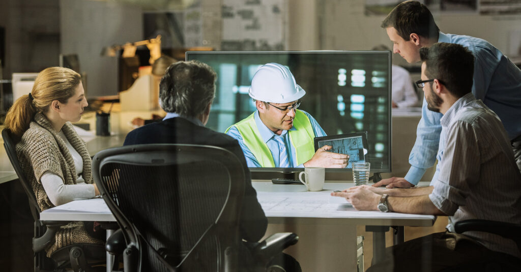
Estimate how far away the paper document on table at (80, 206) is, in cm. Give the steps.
Endpoints: (52, 208), (108, 209)
Real size ≈ 24.1 cm
Size in pixels = √((108 − 52)² + (209 − 208)²) = 56 px
Focal length ≈ 1150 px
Depth = focal length × real size ÷ size in pixels = 1150 × 24.1 ÷ 56 = 494.9 cm
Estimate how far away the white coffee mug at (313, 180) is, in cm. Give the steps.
Endpoints: (298, 178), (324, 178)
Real size ≈ 11.6 cm
Size in pixels = 324 − 298 = 26 px
Depth = focal length × real size ÷ size in pixels = 1150 × 11.6 ÷ 26 = 513.1 cm
